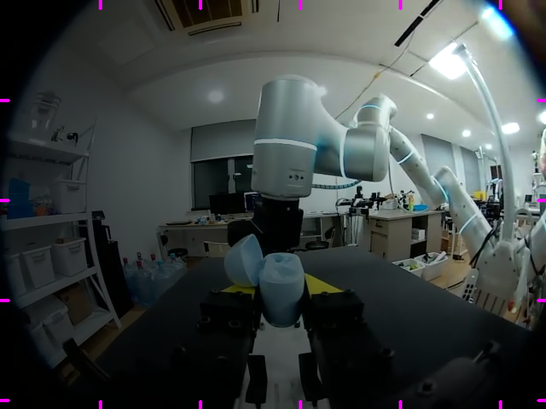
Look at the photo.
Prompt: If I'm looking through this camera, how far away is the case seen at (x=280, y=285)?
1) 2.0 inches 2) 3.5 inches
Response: 2) 3.5 inches

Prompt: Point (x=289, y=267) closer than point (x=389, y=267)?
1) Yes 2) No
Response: 1) Yes

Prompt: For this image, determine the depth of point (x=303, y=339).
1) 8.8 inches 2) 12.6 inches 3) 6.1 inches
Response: 1) 8.8 inches

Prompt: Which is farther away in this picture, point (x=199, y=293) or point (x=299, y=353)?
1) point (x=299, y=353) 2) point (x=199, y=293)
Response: 2) point (x=199, y=293)

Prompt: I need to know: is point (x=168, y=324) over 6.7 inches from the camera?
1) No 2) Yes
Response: 2) Yes

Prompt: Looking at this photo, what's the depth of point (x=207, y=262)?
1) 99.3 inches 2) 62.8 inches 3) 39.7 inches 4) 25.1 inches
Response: 4) 25.1 inches

